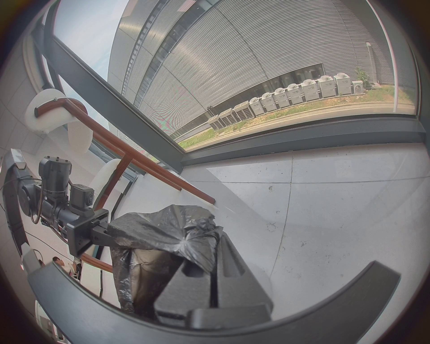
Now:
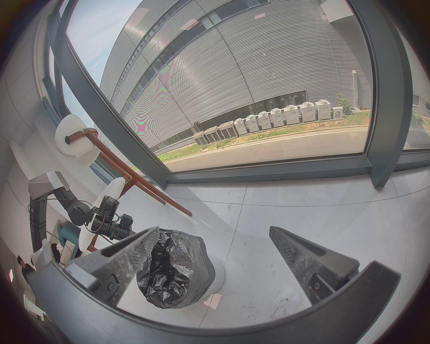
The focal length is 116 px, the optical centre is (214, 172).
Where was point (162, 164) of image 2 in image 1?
[175, 144]
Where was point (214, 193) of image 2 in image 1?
[244, 171]
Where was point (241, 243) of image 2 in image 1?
[297, 244]
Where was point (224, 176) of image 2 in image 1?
[258, 145]
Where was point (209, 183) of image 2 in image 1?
[236, 158]
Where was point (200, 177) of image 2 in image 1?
[223, 152]
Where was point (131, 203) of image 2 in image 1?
[147, 192]
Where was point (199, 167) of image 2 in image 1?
[221, 140]
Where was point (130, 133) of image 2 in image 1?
[133, 110]
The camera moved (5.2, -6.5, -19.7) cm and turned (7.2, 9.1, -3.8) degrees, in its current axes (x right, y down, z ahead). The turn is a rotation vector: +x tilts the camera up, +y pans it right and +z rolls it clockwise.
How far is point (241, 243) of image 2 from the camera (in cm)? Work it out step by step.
Same point in image 1: (297, 244)
Lens distortion: too large to triangulate
Estimated depth ≈ 43.8 cm
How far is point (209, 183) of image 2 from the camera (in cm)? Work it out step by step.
Same point in image 1: (236, 158)
Lens distortion: small
Corrected for the turn = (236, 158) rotated by (-7.2, -9.1, 3.8) degrees = (218, 174)
Shift in x = 218 - 209 = 9 px, too small to triangulate
Estimated depth ≈ 80.9 cm
